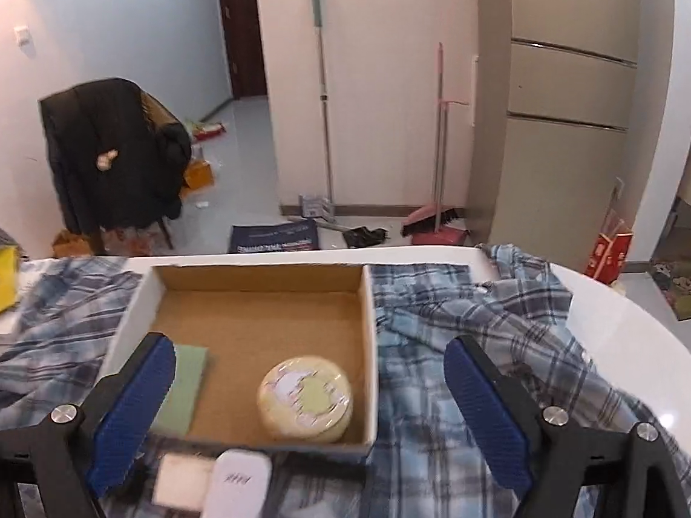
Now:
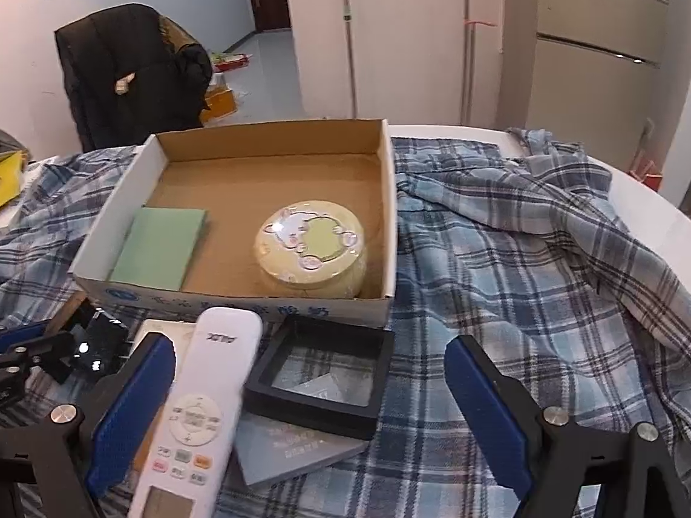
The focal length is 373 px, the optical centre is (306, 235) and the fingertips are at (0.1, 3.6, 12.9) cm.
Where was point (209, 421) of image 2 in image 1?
out of view
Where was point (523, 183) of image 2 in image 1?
[489, 316]
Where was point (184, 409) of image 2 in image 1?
out of view
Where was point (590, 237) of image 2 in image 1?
[544, 369]
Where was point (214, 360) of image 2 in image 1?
[234, 496]
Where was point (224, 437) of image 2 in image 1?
out of view
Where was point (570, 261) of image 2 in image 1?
[528, 382]
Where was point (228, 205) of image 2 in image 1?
[225, 340]
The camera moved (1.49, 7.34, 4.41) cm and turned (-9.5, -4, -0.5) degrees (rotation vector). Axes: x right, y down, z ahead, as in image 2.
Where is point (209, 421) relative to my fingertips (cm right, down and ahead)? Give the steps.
Same point in image 1: out of view, so can't triangulate
Depth by eye ≈ 16.4 cm
Right of the camera ≈ -4.8 cm
Down from the camera ≈ 9.3 cm
Offset = (right, down, depth) - fingertips = (-4.8, 9.3, 16.4) - (0.1, 3.6, 12.9) = (-4.9, 5.7, 3.5) cm
Would closing now pinch that exact spot? no
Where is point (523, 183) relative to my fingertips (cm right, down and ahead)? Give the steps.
Same point in image 1: (489, 316)
Lens distortion: too large to triangulate
Depth by eye ≈ 28.0 cm
Right of the camera ≈ 18.7 cm
Down from the camera ≈ -4.5 cm
Offset = (right, down, depth) - fingertips = (18.7, -4.5, 28.0) - (0.1, 3.6, 12.9) = (18.6, -8.1, 15.1) cm
Would closing now pinch that exact spot? no
